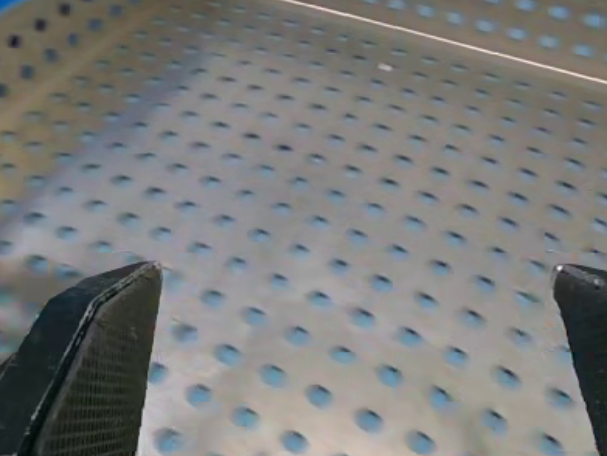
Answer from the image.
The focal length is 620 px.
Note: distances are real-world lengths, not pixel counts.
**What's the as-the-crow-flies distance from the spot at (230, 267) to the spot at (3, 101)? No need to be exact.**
~13 centimetres

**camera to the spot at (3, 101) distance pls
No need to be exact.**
~26 centimetres

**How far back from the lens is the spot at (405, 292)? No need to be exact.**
~20 centimetres

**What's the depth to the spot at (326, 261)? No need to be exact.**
~21 centimetres

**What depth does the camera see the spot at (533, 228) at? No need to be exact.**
~22 centimetres

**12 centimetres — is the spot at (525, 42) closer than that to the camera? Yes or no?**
No

